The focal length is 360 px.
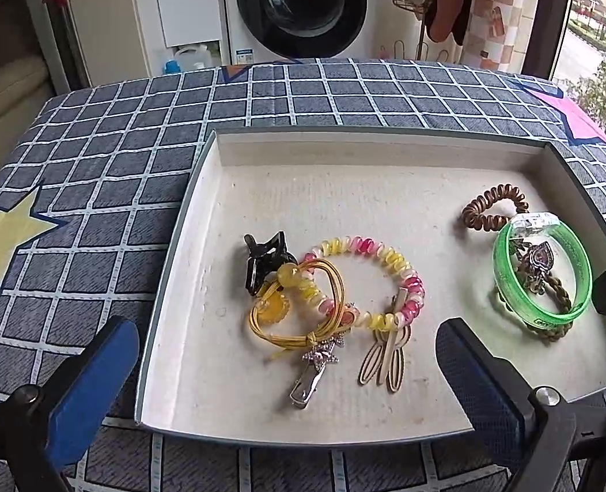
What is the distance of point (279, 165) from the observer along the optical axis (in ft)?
0.886

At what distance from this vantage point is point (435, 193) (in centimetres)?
25.1

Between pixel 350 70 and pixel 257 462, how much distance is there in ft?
1.331

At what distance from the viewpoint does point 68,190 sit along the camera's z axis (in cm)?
26.1

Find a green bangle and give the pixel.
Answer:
(568,284)

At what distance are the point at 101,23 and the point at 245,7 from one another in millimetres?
545

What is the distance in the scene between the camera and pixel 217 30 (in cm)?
119.0

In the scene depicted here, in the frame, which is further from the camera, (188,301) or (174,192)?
(174,192)

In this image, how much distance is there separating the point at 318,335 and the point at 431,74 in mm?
382

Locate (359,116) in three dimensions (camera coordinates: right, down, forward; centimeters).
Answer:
(5.6, -12.6, 32.8)

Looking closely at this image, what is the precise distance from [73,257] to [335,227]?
7.33 inches

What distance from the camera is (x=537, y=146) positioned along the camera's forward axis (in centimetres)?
25.4

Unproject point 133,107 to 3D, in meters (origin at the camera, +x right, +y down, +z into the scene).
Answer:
(-0.193, -0.156, 0.351)

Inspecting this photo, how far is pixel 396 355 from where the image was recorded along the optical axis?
0.573 feet

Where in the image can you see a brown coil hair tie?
(495, 205)

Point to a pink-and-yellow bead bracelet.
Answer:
(367, 252)

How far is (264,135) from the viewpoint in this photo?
0.254 meters

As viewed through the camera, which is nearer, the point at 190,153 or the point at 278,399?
the point at 278,399

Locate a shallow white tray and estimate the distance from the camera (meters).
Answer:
(189, 226), 0.203 meters

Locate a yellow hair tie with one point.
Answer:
(281, 313)

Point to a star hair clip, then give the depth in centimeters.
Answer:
(316, 369), 16.5 centimeters

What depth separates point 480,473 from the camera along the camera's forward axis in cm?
13.3

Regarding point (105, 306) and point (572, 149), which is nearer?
point (105, 306)
